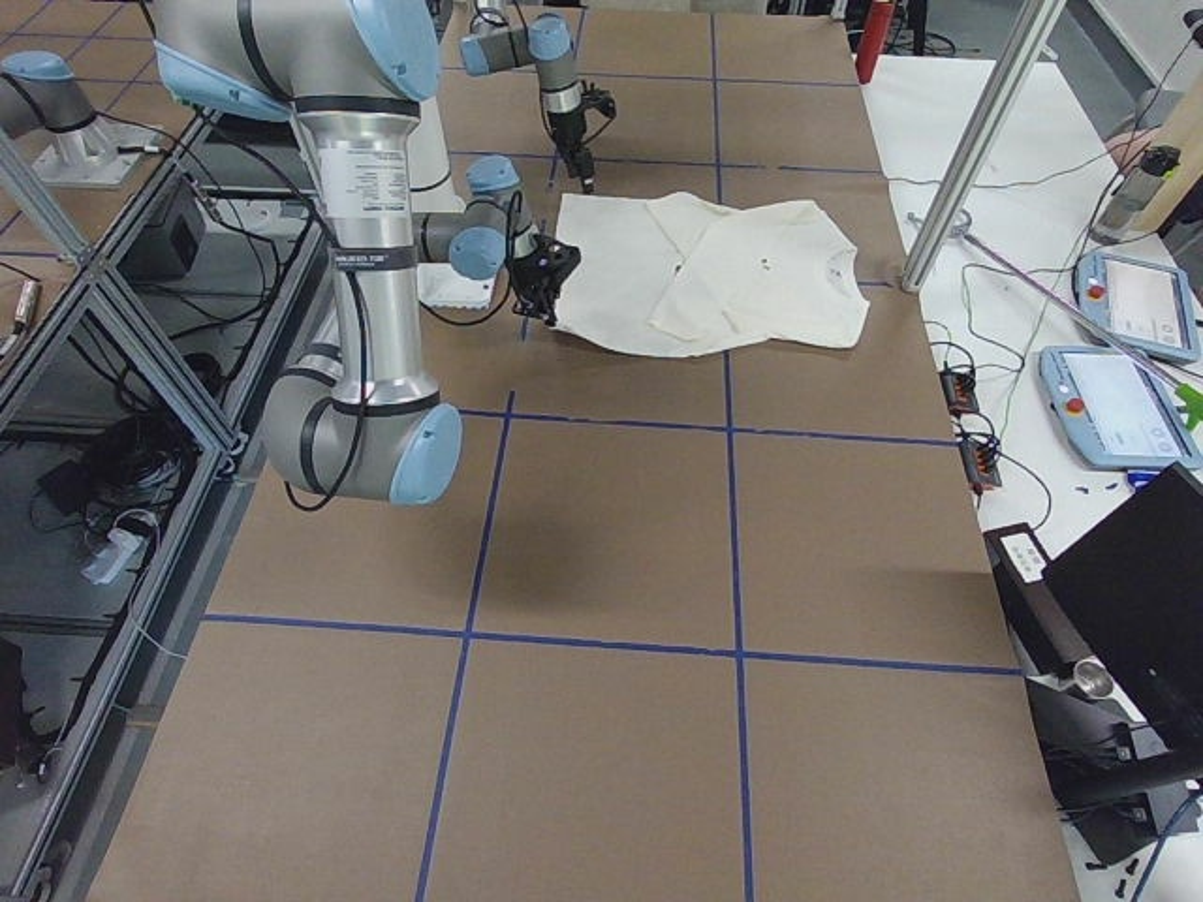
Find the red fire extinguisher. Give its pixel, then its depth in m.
(869, 55), 2.061 m
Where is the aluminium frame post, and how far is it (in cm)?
(1031, 34), 102.5 cm
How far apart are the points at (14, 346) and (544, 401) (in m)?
1.068
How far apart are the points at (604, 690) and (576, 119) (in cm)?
108.4
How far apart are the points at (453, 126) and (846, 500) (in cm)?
135.5
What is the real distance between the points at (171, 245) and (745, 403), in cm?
220.3
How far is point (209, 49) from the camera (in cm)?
63.1
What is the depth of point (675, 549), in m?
1.101
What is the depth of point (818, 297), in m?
1.430
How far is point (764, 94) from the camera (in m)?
1.882
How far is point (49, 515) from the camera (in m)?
1.958
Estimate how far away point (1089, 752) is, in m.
0.985
